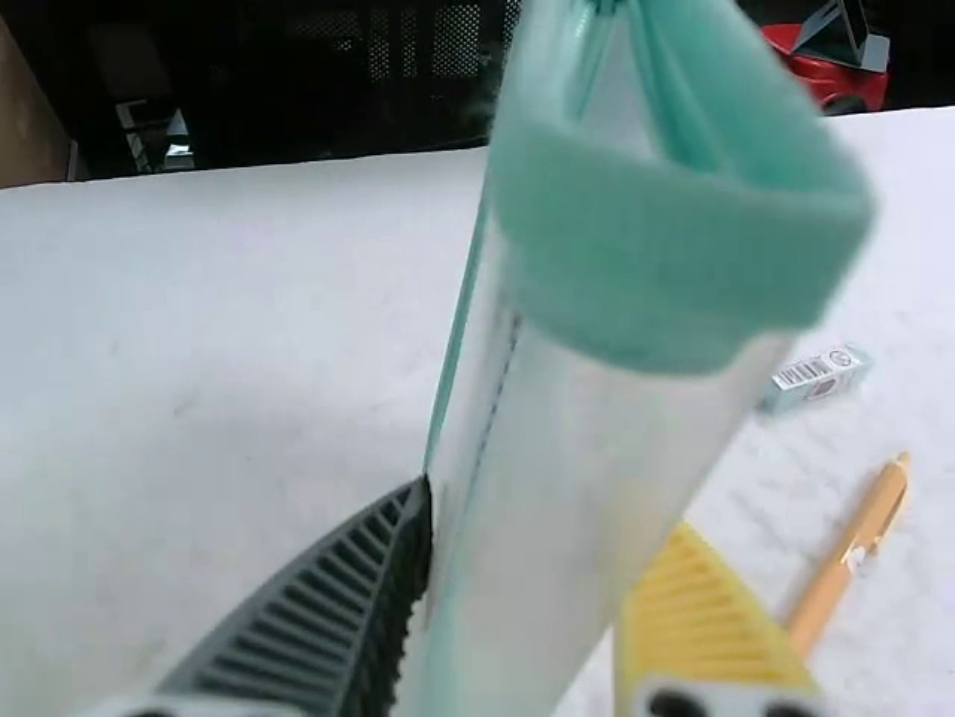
### Do you know how wide the small pale blue rectangular eraser is (metres)? No need to be exact.
0.02 metres

### which one is more distant the small pale blue rectangular eraser or the slim orange pencil
the small pale blue rectangular eraser

